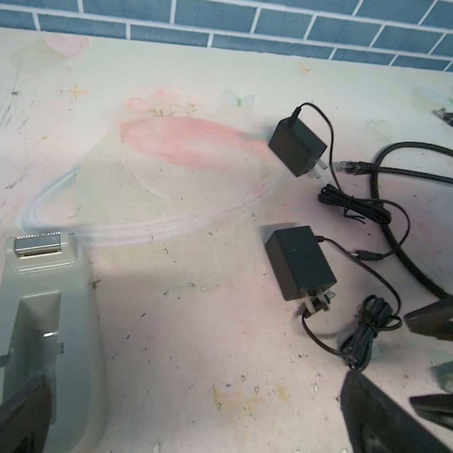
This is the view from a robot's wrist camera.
In the camera view, is neither 'the gripper is right of the plug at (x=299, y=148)' nor 'the plug is left of the gripper' false? -> No.
Was the camera aimed too far left to have the plug centred? -> Yes.
